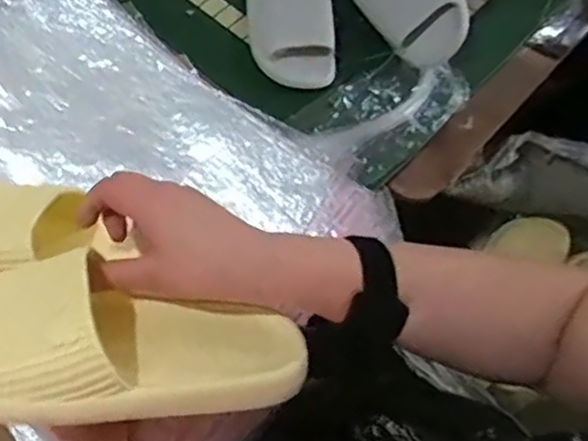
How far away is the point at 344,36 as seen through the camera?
1021mm

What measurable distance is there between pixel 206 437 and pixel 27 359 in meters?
0.18

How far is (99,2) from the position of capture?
609 mm

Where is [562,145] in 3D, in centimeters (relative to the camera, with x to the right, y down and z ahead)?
(40.6, -12.2, 113.4)

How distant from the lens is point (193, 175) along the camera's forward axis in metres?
0.56

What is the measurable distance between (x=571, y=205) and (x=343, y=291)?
84.7cm

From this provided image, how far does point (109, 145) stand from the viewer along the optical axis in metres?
0.56

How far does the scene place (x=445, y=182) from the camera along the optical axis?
3.289ft

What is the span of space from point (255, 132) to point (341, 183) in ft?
0.28

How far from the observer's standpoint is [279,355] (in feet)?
1.41

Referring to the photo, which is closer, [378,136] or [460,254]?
[460,254]

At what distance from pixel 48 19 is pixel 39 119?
106 mm

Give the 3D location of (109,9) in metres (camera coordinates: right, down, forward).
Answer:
(-0.183, -0.210, 0.609)

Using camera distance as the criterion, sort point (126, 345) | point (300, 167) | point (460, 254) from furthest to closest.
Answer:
1. point (300, 167)
2. point (460, 254)
3. point (126, 345)

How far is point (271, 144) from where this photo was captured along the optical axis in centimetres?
56.8

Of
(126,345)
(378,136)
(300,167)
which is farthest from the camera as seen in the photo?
(378,136)

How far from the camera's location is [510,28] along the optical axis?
132.8cm

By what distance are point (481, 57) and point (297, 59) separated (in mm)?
496

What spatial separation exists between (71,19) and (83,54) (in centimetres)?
4.2

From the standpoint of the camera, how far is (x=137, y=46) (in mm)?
603

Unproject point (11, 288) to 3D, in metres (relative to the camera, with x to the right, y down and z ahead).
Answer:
(-0.185, 0.045, 0.398)

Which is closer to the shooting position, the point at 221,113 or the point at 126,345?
the point at 126,345
